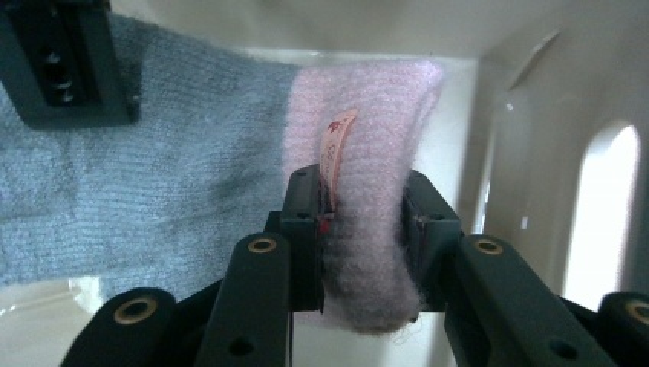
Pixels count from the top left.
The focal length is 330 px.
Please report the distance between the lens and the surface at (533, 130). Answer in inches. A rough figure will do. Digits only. 6
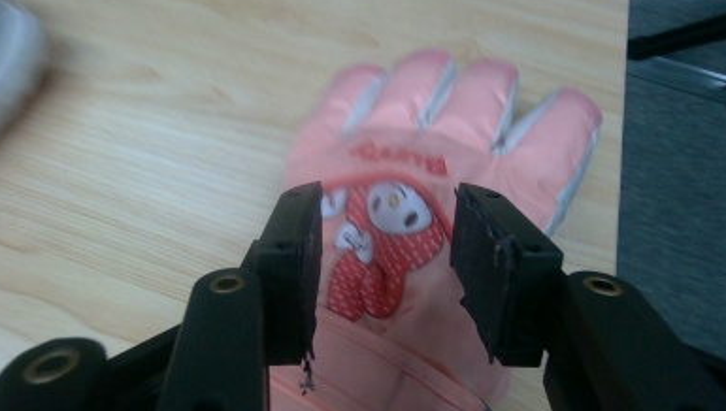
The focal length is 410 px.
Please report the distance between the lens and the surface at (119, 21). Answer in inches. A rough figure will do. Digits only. 8
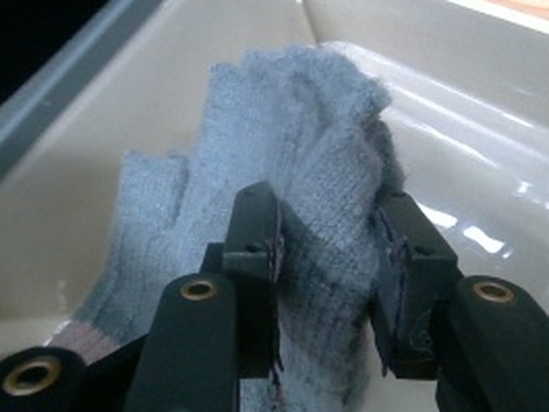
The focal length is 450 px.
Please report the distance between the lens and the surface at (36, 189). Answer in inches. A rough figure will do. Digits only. 7
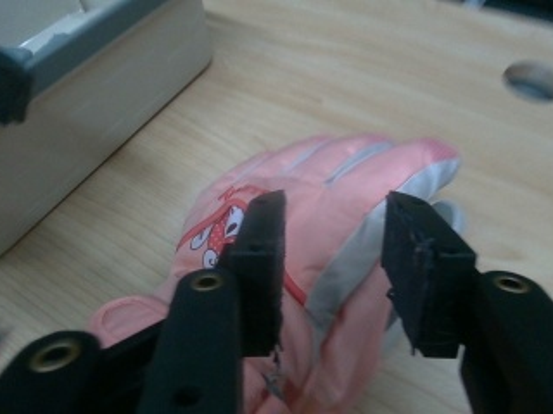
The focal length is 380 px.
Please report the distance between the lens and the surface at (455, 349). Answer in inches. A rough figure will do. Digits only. 3
